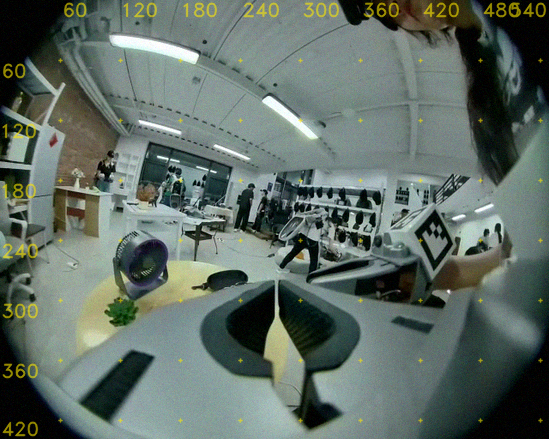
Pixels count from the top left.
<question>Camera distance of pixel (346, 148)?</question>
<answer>8.8 ft</answer>
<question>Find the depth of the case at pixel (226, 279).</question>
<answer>1.5 ft</answer>
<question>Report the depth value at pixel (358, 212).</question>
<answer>7.2 ft</answer>
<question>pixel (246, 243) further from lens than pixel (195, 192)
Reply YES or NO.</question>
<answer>NO</answer>
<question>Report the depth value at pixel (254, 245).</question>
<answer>11.0 ft</answer>
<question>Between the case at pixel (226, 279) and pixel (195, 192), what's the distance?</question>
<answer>16.1 ft</answer>
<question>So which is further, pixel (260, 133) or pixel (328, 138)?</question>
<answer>Pixel (260, 133)</answer>
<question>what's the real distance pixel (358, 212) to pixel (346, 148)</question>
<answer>5.4 ft</answer>
